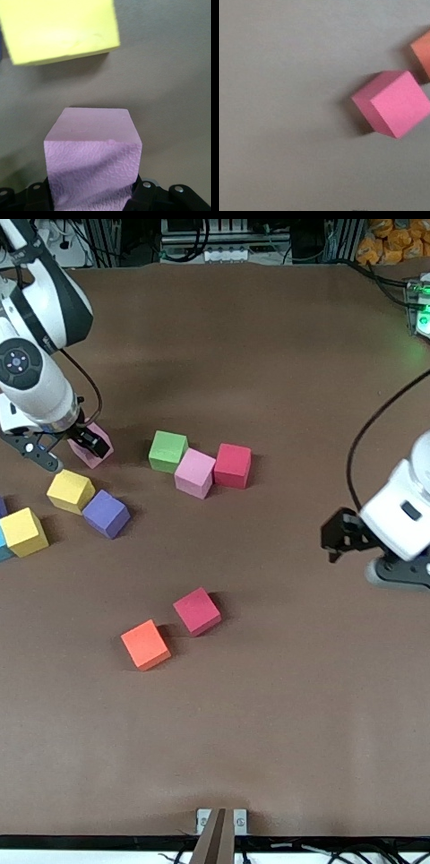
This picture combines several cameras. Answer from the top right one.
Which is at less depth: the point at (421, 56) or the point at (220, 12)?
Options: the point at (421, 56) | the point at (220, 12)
the point at (220, 12)
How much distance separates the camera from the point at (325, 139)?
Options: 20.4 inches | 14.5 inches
20.4 inches
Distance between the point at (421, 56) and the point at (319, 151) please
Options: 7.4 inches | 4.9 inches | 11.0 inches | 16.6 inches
7.4 inches
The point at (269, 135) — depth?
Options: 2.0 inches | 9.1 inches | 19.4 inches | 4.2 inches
19.4 inches
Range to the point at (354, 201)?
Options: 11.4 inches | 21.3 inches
21.3 inches
